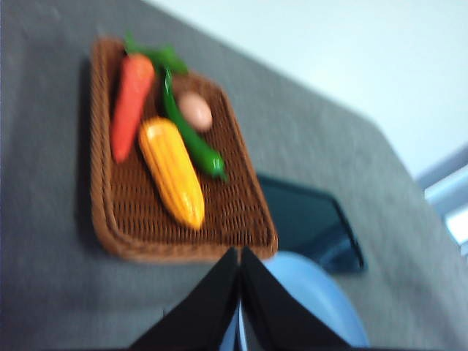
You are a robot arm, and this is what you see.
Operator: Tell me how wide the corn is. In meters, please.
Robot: 0.043 m
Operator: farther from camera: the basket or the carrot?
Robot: the carrot
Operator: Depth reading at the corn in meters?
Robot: 0.346 m
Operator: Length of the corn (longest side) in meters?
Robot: 0.139 m
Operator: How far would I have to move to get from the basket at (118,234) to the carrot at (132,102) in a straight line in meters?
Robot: 0.180 m
